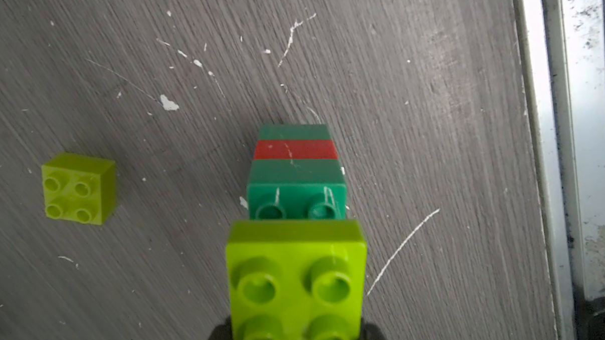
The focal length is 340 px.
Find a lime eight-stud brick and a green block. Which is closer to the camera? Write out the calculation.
Lime eight-stud brick: pixel (295, 263), depth ≈ 7.1 cm
Green block: pixel (78, 178), depth ≈ 18.9 cm
Compare the depths: 7.1 < 18.9
Answer: lime eight-stud brick
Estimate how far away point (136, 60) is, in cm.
18.3
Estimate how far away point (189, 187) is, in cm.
21.0
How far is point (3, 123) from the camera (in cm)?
19.5
